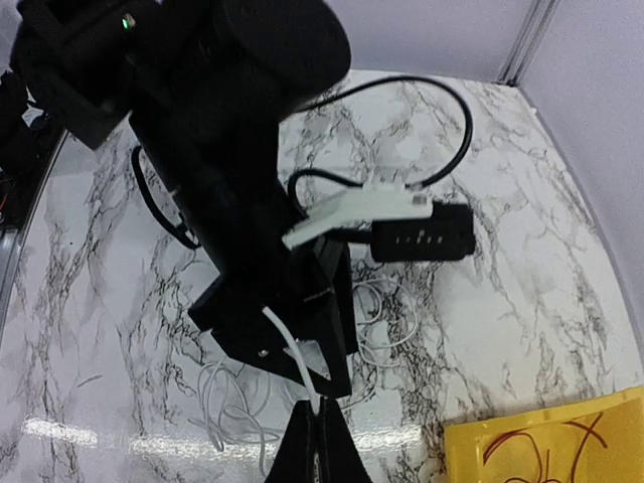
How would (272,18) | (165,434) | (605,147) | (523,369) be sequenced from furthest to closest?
(605,147), (523,369), (165,434), (272,18)

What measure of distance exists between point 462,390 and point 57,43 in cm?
35.0

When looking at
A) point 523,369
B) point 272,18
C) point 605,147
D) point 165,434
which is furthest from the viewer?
point 605,147

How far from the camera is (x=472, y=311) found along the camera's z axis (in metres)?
0.292

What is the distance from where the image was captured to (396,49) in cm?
49.8

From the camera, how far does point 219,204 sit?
0.162 meters

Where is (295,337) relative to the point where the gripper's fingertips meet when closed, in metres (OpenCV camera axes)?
(-0.010, -0.003, 0.073)

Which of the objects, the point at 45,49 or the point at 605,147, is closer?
the point at 45,49

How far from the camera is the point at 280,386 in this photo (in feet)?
0.828

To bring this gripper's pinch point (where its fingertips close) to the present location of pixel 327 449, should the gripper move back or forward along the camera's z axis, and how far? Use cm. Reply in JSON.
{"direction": "back", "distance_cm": 2.6}

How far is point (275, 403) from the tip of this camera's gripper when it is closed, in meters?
0.173

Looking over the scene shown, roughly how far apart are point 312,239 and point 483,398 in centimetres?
21.3

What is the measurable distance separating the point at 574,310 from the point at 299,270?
0.322 m

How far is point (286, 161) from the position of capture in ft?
1.202

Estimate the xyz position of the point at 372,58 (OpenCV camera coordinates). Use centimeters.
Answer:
(9.7, -29.4, 51.1)

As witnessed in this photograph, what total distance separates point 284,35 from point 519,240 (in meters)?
0.337

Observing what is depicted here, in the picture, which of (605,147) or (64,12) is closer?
(64,12)

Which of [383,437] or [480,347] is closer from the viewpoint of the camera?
[383,437]

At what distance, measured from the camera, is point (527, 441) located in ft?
0.743

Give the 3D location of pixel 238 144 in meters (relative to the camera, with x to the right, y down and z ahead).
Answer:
(-0.031, -0.039, 0.138)

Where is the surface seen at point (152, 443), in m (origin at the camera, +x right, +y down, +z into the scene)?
(-0.127, 0.161, 0.220)

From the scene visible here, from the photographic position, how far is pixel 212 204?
0.162 meters

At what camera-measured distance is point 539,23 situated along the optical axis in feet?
1.374

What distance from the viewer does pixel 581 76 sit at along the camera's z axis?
1.222 ft

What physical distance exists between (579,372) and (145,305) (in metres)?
0.424

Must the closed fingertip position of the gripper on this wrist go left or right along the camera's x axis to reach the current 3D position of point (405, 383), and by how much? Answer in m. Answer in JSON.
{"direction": "right", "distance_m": 0.073}

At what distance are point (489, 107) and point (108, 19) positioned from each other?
0.501 m
